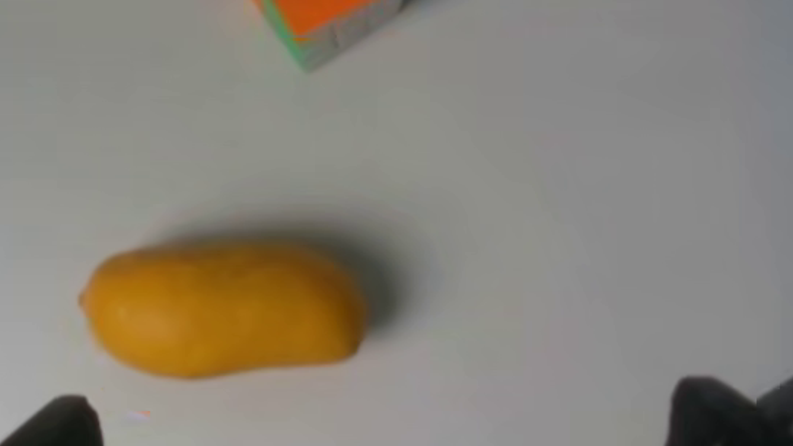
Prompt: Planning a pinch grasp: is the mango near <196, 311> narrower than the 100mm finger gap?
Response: yes

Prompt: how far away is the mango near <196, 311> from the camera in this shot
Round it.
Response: 36cm

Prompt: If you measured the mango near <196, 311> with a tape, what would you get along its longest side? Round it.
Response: 12cm

